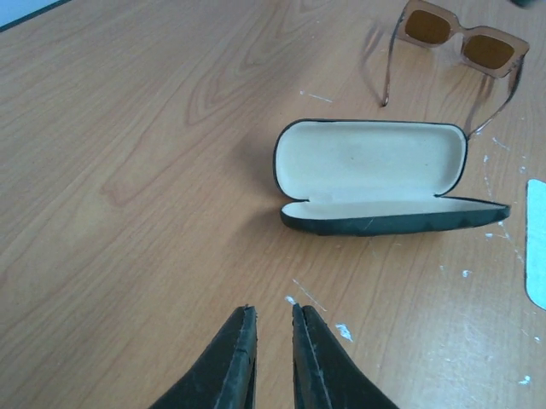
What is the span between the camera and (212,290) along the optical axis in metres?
0.210

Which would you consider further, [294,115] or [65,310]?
[294,115]

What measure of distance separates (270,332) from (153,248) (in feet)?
0.303

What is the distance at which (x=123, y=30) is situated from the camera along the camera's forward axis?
33.3 centimetres

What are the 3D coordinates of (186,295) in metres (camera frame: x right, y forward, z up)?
(-0.052, 0.205, -0.055)

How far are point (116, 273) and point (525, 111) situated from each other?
447mm

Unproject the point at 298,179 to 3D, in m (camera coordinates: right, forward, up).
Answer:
(0.021, 0.246, 0.019)

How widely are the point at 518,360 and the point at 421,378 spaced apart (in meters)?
0.073

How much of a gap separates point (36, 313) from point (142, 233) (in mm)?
72

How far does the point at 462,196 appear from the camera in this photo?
0.950ft

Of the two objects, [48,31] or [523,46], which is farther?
[523,46]

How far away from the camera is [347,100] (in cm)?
33.2

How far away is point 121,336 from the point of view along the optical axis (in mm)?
187

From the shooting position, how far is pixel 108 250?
21.2cm

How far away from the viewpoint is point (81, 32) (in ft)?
1.052

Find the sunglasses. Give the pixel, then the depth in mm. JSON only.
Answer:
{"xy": [490, 52], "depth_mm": 387}

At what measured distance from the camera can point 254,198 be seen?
25.1cm

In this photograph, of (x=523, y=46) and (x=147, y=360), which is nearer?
(x=147, y=360)
